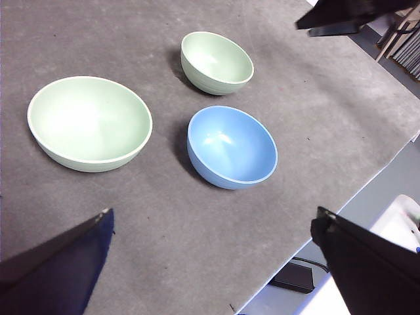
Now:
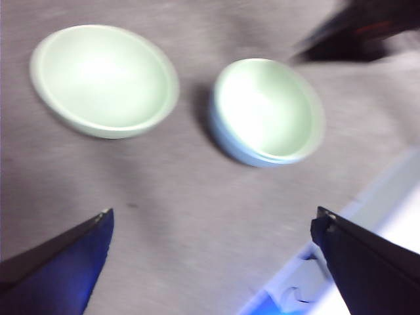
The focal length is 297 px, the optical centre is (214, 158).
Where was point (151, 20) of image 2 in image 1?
[132, 70]
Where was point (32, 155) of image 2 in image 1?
[23, 191]
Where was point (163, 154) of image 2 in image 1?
[143, 184]
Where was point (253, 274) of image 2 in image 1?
[232, 292]
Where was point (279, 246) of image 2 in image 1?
[257, 264]
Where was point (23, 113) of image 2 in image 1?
[16, 155]
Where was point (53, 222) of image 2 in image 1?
hidden
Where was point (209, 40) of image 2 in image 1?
[185, 83]
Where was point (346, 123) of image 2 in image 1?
[317, 148]
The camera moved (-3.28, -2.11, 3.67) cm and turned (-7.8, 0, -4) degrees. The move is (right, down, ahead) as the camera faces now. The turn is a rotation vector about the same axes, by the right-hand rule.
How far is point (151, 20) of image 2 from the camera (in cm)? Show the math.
Same point in image 1: (132, 70)
Lens distortion: small
With the camera's turn undone = (132, 70) rotated by (7.8, 0, 4) degrees = (136, 18)
Disparity in x = 136 − 151 = -15 px
Pixels from centre = 136 − 214 = -78 px
Depth = (focal length × move right − pixels from centre × move ahead) / disparity = (297 × (-3.28) − (-78) × 3.67) / (-15) = (-974.16 − (-286.26)) / (-15) = -687.9 / (-15) = 45.9 cm
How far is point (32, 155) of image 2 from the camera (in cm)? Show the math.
Same point in image 1: (23, 191)
Lens distortion: small
With the camera's turn undone = (23, 191) rotated by (7.8, 0, 4) degrees = (23, 137)
Disparity in y = 137 − 155 = -18 px
Pixels from centre = 137 − 158 = -21 px
Depth = (focal length × move down − pixels from centre × move ahead) / disparity = (297 × (-2.11) − (-21) × 3.67) / (-18) = (-626.67 − (-77.07)) / (-18) = -549.6 / (-18) = 30.5 cm
